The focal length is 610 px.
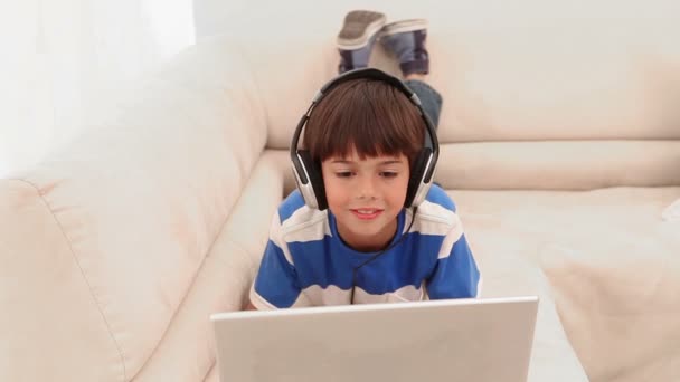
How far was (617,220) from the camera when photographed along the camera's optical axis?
161 cm

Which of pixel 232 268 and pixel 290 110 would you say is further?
pixel 290 110

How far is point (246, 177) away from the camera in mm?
1526

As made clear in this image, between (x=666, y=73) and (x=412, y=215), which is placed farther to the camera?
(x=666, y=73)

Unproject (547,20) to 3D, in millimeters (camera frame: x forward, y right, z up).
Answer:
(2057, 695, 572)

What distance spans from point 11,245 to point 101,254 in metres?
0.12

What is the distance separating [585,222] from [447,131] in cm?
45

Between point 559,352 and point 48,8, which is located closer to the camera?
point 559,352

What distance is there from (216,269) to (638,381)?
1.03 meters

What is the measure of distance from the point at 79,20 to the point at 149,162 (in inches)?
23.7

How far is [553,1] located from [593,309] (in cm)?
109

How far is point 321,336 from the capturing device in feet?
2.15

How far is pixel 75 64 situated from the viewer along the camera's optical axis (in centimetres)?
148

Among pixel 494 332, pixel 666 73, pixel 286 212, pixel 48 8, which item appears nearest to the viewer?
pixel 494 332

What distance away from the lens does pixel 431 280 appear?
1144 mm

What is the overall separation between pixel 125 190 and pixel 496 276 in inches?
32.4

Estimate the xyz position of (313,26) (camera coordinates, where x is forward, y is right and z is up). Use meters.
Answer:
(2.10, -0.09, 0.57)

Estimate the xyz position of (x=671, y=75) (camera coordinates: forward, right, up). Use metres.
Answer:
(1.72, 0.93, 0.33)

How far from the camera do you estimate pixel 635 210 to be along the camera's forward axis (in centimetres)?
166

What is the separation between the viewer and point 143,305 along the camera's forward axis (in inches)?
36.5

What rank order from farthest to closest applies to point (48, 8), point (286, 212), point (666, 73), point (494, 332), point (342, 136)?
point (666, 73)
point (48, 8)
point (286, 212)
point (342, 136)
point (494, 332)

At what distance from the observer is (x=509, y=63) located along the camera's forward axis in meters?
1.76

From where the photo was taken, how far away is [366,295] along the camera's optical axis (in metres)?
1.16
